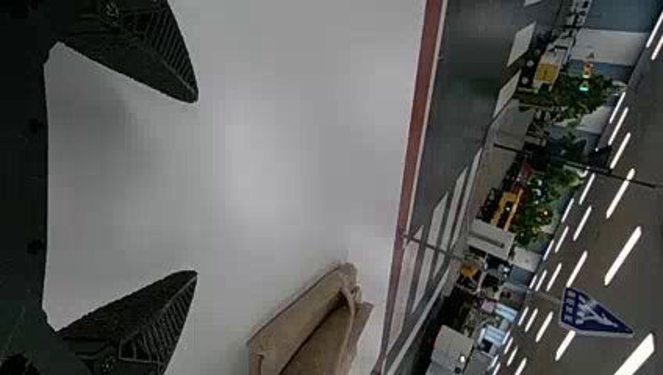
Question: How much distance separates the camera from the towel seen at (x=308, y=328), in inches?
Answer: 16.2 in

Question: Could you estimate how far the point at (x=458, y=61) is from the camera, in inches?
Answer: 131.5 in

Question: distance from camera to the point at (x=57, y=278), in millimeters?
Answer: 178 mm

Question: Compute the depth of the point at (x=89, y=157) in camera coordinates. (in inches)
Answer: 6.8 in

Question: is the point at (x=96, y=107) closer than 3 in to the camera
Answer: no

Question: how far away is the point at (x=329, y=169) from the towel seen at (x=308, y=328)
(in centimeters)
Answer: 19.7 cm

